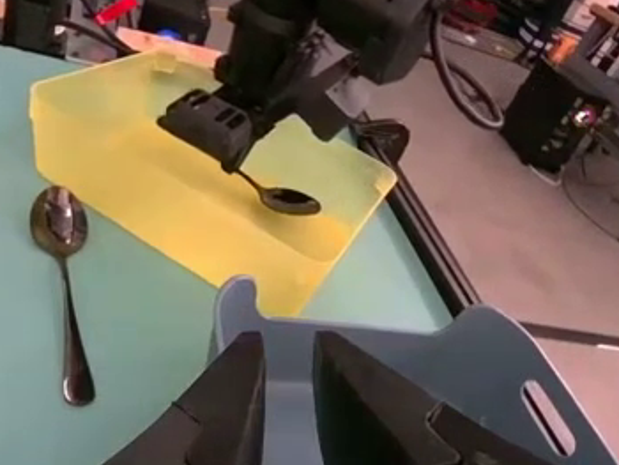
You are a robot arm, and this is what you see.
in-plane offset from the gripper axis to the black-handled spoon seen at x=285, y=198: right: 2.2 cm, down: 6.7 cm
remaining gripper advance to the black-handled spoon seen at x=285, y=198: 38.8 cm
